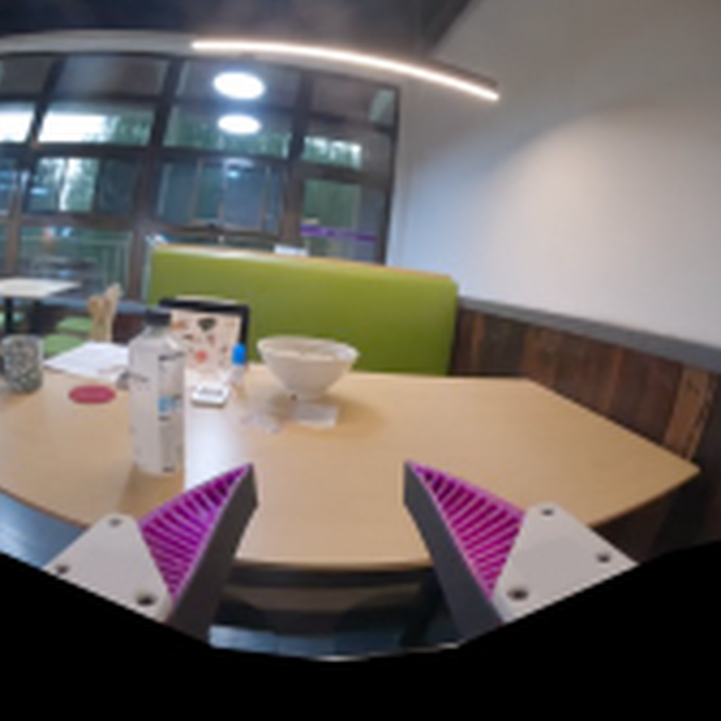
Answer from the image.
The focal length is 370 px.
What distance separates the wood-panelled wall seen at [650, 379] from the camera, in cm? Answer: About 67.4 cm
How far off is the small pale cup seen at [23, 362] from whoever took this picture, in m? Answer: About 0.447 m
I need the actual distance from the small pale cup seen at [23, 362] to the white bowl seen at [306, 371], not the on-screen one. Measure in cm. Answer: About 53.9 cm
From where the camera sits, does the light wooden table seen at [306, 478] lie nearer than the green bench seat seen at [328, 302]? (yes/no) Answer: Yes
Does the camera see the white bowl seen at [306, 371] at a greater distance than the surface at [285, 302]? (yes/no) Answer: No
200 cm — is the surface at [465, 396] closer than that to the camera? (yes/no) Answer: Yes
